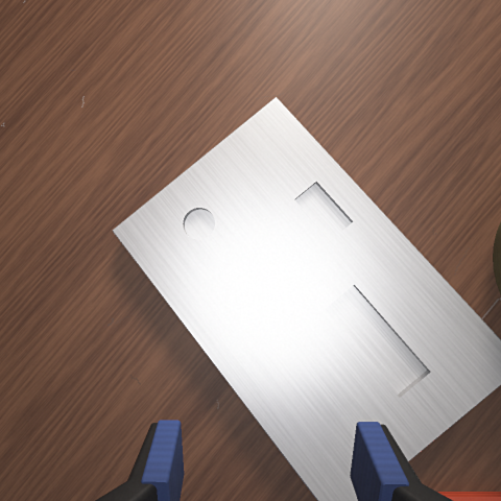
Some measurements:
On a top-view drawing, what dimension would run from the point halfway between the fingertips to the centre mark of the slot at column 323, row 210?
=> 10cm
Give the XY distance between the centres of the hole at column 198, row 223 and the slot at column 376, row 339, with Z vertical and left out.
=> 10cm
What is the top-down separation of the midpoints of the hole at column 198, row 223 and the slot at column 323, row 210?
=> 6cm
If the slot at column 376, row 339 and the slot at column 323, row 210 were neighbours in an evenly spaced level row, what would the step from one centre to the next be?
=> 6cm
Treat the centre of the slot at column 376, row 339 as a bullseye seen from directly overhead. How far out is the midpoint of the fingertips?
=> 6cm
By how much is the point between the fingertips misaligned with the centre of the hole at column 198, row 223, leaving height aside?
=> 9cm
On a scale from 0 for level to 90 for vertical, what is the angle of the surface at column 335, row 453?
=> 0 degrees
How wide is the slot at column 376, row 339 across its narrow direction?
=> 2cm
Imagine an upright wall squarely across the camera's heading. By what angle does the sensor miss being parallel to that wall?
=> 83 degrees
